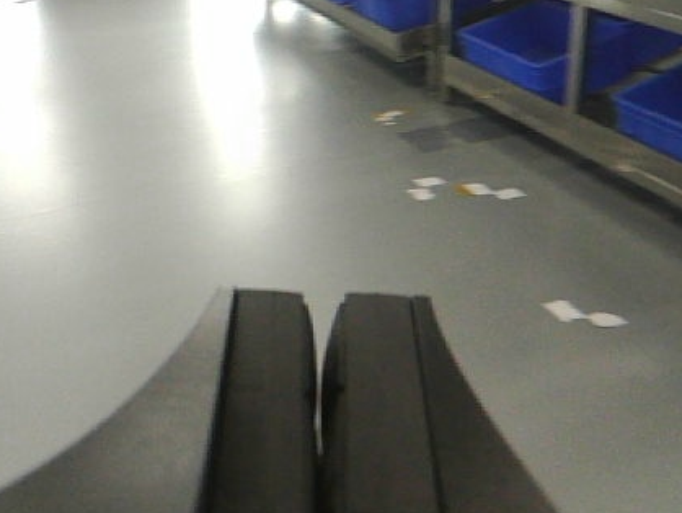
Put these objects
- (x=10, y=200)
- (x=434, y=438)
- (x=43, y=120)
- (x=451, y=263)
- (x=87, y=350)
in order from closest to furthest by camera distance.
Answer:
(x=434, y=438)
(x=87, y=350)
(x=451, y=263)
(x=10, y=200)
(x=43, y=120)

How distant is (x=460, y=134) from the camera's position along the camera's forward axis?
2.441 m

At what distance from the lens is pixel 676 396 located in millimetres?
1478

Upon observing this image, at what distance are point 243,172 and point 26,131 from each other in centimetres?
78.6

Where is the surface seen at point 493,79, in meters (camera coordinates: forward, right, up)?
(2.440, 0.469, 0.541)

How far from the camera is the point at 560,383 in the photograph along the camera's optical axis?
1.507 meters

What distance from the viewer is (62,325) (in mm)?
1637

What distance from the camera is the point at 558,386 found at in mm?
1498

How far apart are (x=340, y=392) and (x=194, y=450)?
20mm

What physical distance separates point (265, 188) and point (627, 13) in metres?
0.997

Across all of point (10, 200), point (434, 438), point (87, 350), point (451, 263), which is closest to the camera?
point (434, 438)

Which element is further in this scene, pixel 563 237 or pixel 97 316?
pixel 563 237

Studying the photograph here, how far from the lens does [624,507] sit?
1280 millimetres

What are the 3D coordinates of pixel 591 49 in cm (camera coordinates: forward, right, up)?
(216.9, 67.8, 55.9)

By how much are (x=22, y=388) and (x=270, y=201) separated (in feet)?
2.652

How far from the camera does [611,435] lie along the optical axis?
140.1cm

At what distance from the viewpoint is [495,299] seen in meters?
1.719

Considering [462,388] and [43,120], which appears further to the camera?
[43,120]

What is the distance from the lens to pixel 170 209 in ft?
6.673

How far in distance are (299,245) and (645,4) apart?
98.0 centimetres

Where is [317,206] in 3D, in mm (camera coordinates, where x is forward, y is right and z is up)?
(2050, -57, 127)

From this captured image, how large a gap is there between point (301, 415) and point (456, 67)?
2.603m
